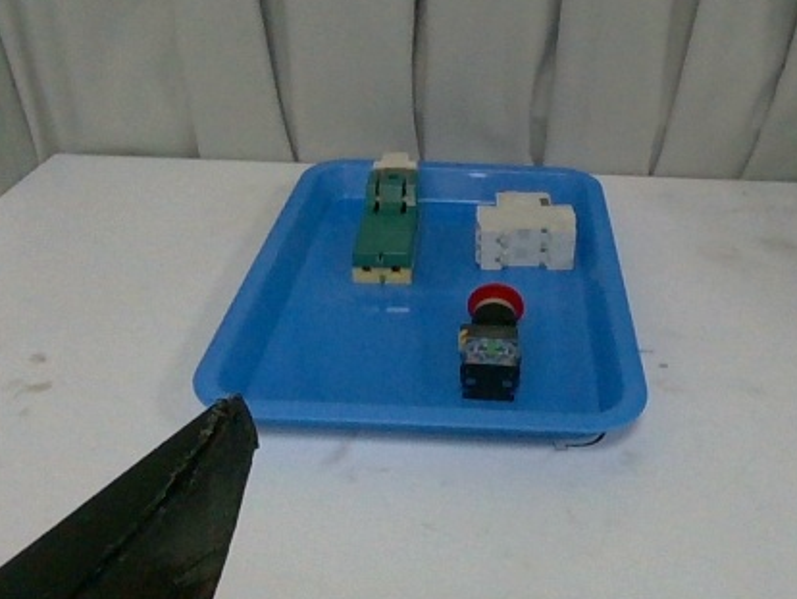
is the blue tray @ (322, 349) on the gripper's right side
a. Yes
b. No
b
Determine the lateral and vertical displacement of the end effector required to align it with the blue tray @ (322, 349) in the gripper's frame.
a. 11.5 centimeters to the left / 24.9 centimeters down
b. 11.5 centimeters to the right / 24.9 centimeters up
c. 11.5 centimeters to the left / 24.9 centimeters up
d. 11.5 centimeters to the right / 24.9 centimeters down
a
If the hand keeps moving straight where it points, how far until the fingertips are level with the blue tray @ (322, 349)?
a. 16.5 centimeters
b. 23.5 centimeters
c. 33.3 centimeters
c
